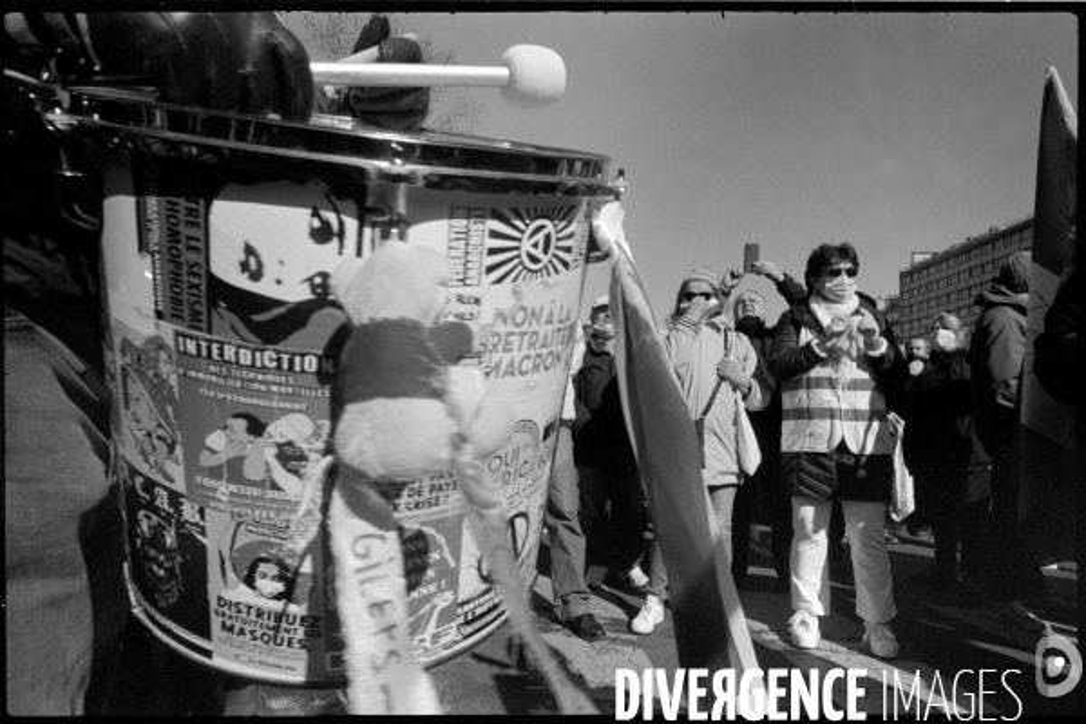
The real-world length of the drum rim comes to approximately 13.9 inches.
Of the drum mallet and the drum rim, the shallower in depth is the drum rim.
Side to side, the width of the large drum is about 14.7 inches.
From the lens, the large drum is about 29.9 inches away.
